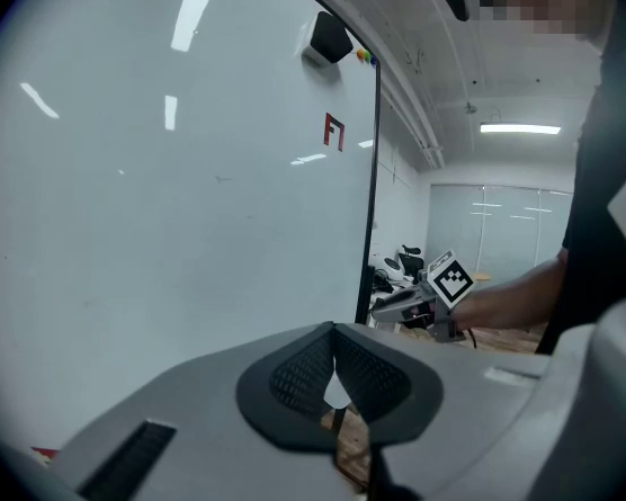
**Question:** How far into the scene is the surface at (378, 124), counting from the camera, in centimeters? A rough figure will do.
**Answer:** 33

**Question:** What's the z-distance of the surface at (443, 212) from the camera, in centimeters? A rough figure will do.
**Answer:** 279

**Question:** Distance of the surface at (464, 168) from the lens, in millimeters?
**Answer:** 2348

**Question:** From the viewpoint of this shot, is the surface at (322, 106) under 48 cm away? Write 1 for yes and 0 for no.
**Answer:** 1

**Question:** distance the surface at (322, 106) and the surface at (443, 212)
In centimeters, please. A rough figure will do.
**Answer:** 368

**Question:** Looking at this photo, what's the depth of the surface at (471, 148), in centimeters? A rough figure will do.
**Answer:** 216

